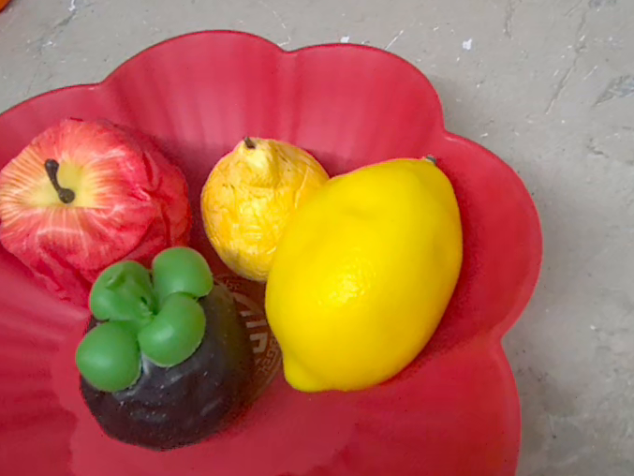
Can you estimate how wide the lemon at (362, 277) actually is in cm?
7.0
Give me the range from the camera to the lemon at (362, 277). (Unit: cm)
20.3
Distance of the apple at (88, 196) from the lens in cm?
23.1
